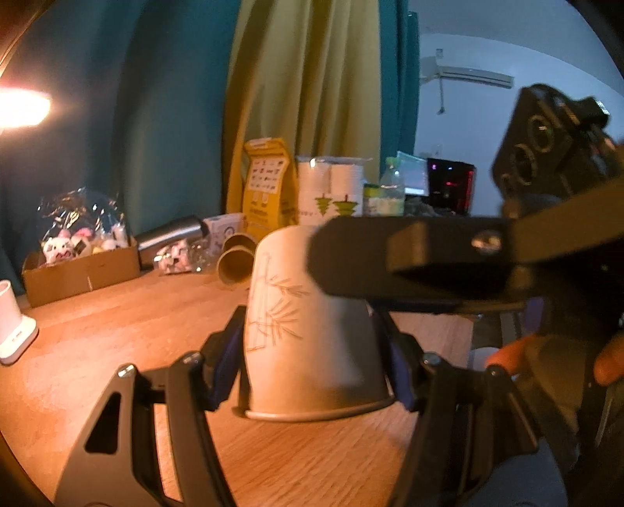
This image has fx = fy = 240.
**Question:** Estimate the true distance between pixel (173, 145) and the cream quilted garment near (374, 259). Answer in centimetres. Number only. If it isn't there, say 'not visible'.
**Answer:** not visible

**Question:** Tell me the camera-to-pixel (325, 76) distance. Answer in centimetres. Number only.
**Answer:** 65

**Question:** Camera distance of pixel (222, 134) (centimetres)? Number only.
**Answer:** 53

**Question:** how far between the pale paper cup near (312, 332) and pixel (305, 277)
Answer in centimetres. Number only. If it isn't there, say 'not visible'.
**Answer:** 2

